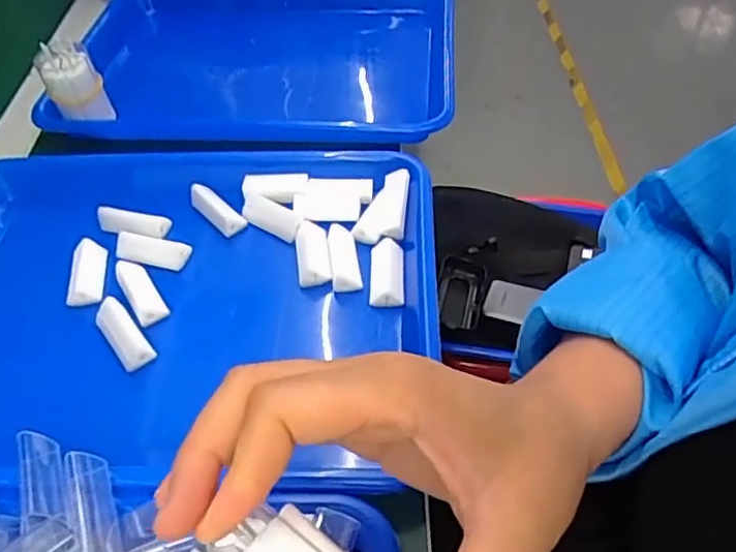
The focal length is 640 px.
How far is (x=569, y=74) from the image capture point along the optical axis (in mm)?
2079

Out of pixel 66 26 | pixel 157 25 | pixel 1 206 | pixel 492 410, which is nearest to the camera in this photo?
pixel 492 410

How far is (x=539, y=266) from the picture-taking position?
74.9cm

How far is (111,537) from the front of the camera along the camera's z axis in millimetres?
285

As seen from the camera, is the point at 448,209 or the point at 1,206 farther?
the point at 448,209

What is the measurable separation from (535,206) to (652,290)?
1.777 ft

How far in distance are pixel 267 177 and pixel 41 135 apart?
20.6cm

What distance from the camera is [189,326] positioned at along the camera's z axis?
1.295 feet

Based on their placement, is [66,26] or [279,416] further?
[66,26]

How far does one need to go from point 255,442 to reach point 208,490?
0.020m

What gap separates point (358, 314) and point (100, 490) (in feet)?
0.550

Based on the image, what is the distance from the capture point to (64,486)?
29.5 cm

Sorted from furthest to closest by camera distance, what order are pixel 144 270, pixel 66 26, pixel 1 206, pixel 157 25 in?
1. pixel 66 26
2. pixel 157 25
3. pixel 1 206
4. pixel 144 270

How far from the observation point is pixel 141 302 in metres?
0.391

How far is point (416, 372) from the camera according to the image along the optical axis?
199mm

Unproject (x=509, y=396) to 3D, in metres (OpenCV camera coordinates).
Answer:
(0.048, 0.041, 0.214)

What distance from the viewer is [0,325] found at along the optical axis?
0.405m

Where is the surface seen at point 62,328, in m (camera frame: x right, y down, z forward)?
(-0.189, 0.032, 0.400)

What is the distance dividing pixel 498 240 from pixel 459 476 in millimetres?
599

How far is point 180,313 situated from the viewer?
1.308ft

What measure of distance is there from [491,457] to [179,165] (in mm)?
351

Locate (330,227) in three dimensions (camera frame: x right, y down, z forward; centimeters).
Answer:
(-2.5, -3.2, 42.2)

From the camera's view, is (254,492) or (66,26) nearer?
(254,492)
